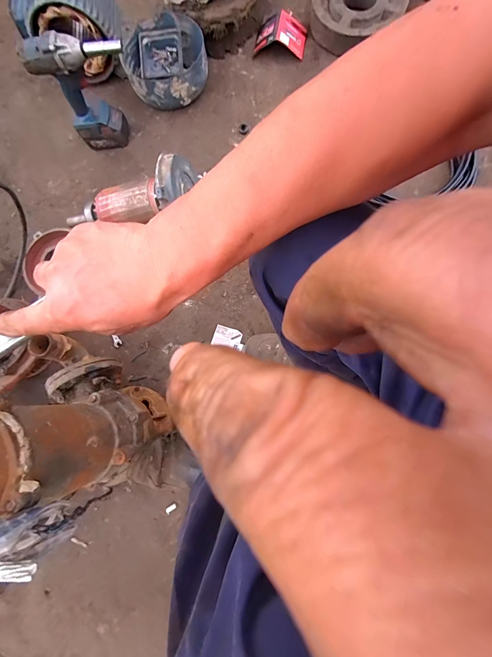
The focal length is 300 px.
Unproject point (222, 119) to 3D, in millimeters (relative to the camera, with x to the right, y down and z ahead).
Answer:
(-65, -587, 838)

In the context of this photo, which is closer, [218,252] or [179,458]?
[218,252]

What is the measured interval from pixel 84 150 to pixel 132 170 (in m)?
0.160

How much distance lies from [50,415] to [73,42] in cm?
72.8

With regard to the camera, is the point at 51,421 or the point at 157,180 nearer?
the point at 51,421

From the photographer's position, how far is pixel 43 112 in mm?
864

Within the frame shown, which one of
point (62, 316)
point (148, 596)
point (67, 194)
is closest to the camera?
point (62, 316)

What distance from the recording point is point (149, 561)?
2.078ft

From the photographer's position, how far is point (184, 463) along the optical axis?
546 millimetres

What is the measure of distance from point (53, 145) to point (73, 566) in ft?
3.496

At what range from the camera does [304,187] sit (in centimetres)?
18.8

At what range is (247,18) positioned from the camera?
821mm

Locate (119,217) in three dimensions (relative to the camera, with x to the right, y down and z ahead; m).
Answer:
(-0.287, -0.251, 0.674)

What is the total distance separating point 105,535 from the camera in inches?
25.67

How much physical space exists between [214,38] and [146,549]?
128.7 centimetres

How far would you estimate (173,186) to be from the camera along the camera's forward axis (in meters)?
0.609

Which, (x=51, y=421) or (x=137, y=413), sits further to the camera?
(x=137, y=413)

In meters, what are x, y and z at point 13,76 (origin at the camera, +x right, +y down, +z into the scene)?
(-0.686, -0.743, 0.880)

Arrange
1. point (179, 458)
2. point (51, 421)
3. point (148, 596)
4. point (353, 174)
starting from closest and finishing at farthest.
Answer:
point (353, 174) → point (51, 421) → point (179, 458) → point (148, 596)

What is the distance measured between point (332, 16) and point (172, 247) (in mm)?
1003

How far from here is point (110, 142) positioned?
0.811 meters

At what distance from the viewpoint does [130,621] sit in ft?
2.036

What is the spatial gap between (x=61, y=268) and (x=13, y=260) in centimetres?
75.4
